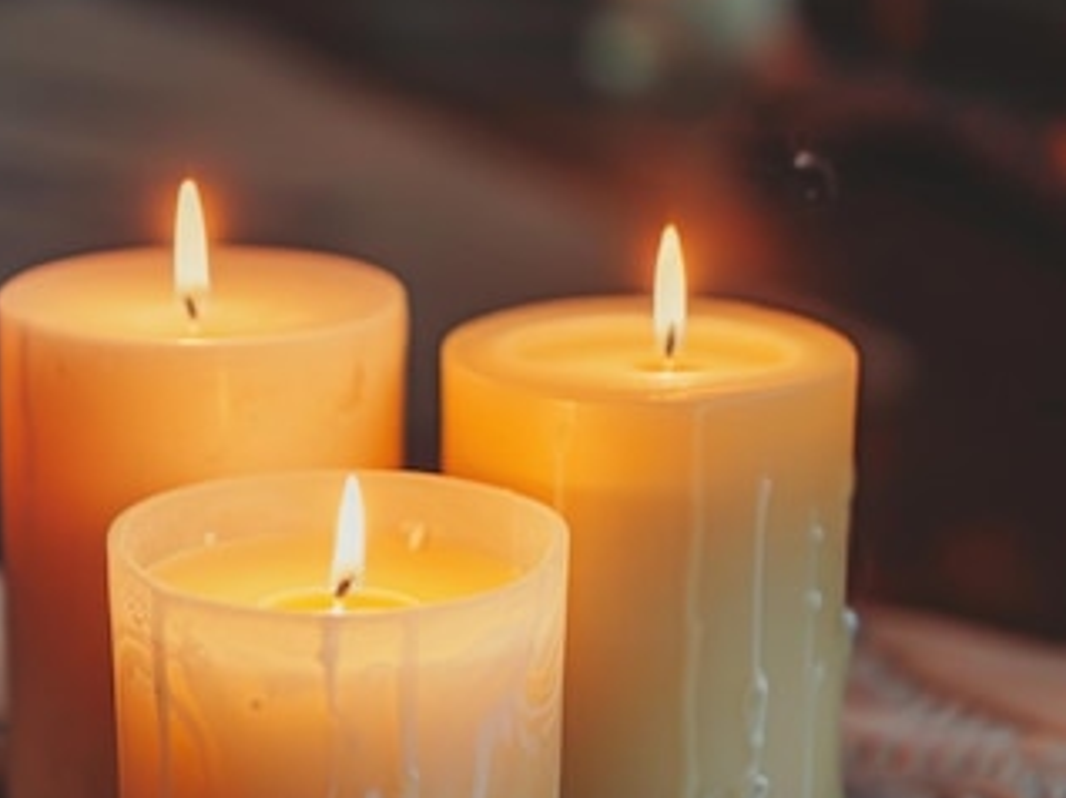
Prompt: Kindly provide the distance between the candle flame near (192,249) and the lit candle near (139,434).
Response: Looks like 40 mm.

Prompt: What does the candle flame near (192,249) measure lengthwise?
Response: Around 24 mm, longest side.

Prompt: What's the depth of the lit candle near (139,434) in this frame?
Response: Approximately 798 mm.

Prompt: To grasp the candle flame near (192,249), what opening width is needed?
Response: It measures about 5 mm.

